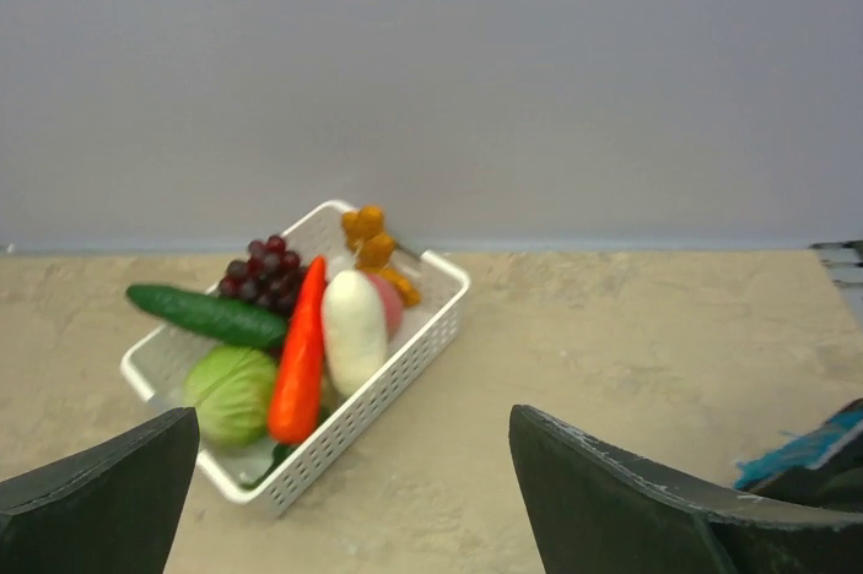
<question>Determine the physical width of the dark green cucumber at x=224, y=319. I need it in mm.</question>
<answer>38 mm</answer>
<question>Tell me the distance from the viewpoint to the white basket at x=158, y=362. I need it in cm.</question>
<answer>55 cm</answer>
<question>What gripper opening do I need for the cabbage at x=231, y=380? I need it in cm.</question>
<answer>8 cm</answer>
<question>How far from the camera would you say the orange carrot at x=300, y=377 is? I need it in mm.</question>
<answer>471 mm</answer>
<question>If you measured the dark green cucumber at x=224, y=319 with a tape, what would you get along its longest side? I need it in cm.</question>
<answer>16 cm</answer>
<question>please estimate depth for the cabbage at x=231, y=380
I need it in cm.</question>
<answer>48 cm</answer>
